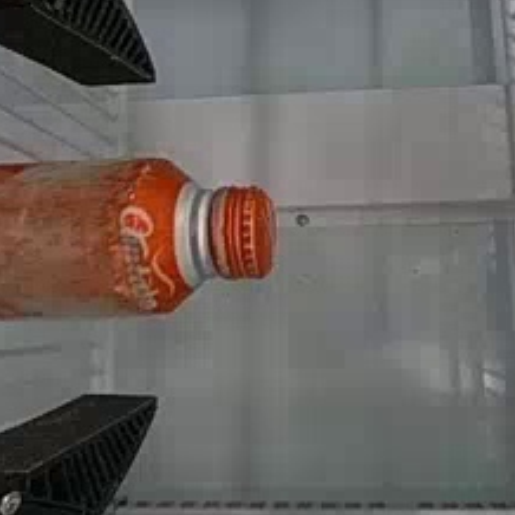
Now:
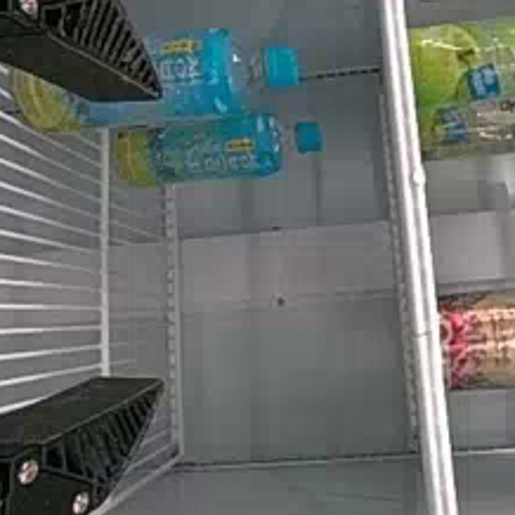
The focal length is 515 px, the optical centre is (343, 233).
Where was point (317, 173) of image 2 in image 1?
[378, 8]
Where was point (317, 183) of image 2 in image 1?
[377, 23]
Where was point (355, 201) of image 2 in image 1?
[441, 56]
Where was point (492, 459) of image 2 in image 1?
out of view
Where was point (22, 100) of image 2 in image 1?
out of view
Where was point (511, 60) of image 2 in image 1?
out of view
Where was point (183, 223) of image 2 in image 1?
hidden
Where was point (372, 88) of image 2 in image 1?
out of view
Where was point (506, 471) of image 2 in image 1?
out of view
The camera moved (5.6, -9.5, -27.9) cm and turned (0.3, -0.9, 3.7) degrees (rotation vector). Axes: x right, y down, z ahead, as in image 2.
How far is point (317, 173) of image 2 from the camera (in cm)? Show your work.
In image 1: (378, 8)
Lens distortion: small
With the camera's turn undone = (378, 8) rotated by (-0.3, 0.9, -3.7) degrees = (372, 9)
Parallax in y = 9 - 173 = -164 px
Pixels from centre = 9 - 233 = -224 px
Depth = (focal length * move down - pixels from centre * move ahead) / parallax = (515 * (-9.5) - (-224) * (-27.9)) / (-164) = (-4892.5 - 6249.6) / (-164) = -11142.1 / (-164) = 67.9 cm
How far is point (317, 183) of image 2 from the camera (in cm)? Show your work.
In image 1: (377, 23)
Lens distortion: small
With the camera's turn undone = (377, 23) rotated by (-0.3, 0.9, -3.7) degrees = (372, 24)
Parallax in y = 24 - 183 = -159 px
Pixels from centre = 24 - 233 = -209 px
Depth = (focal length * move down - pixels from centre * move ahead) / parallax = (515 * (-9.5) - (-209) * (-27.9)) / (-159) = (-4892.5 - 5831.1) / (-159) = -10723.6 / (-159) = 67.4 cm
